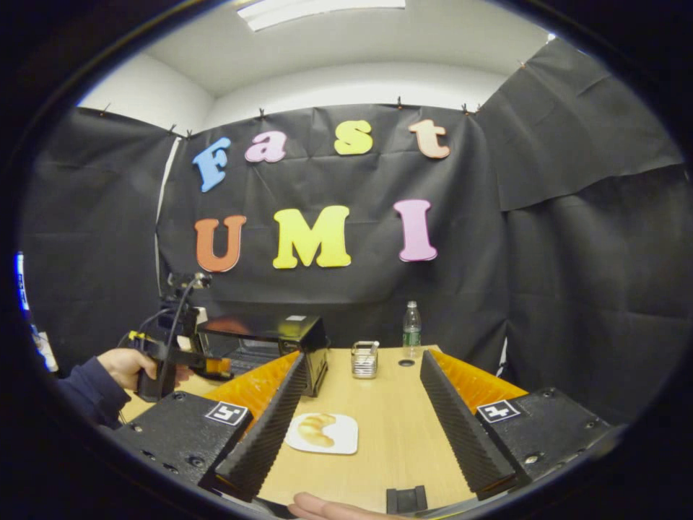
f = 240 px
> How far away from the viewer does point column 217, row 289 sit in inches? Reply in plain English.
Point column 217, row 289 is at a depth of 41.6 inches.
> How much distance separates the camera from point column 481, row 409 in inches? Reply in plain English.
The distance between the lens and point column 481, row 409 is 2.4 inches.
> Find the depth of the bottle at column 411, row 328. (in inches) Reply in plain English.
Relative to the camera, the bottle at column 411, row 328 sits at a depth of 28.3 inches.
